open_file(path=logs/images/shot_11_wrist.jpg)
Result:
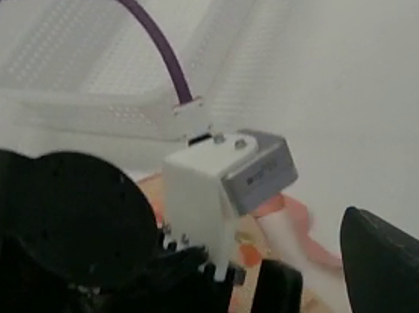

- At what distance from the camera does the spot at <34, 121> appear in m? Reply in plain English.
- 0.76 metres.
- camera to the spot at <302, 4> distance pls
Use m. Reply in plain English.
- Roughly 0.73 metres from the viewpoint.
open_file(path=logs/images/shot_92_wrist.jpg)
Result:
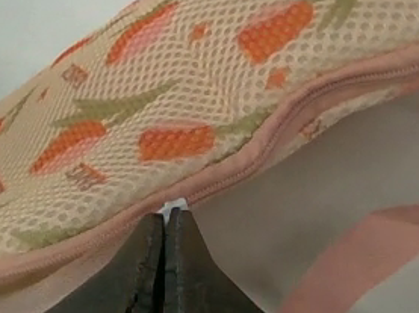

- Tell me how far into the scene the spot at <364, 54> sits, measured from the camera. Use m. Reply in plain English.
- It's roughly 0.15 metres from the lens.
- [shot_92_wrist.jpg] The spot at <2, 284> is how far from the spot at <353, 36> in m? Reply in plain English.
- Close to 0.11 metres.
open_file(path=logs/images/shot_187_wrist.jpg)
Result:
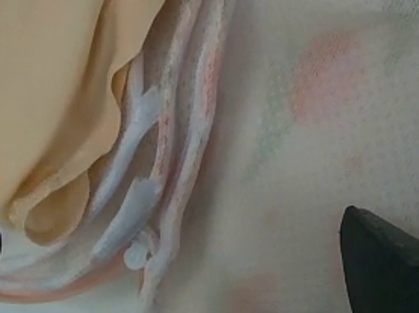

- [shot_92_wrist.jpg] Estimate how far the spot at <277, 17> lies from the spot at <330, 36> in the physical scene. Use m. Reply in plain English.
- They're about 0.02 metres apart.
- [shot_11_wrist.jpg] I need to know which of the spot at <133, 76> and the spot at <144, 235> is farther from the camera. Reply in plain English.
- The spot at <133, 76> is further.
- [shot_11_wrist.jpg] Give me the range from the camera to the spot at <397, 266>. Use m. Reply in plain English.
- 0.11 metres.
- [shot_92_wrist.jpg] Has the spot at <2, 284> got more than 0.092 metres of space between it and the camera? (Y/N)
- Y
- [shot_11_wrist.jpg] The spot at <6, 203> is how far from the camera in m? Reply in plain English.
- Roughly 0.19 metres from the viewpoint.
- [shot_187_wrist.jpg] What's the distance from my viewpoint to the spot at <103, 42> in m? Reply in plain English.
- The spot at <103, 42> sits about 0.19 metres away.
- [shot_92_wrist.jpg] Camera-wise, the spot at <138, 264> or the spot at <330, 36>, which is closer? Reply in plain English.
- The nearer one is the spot at <138, 264>.
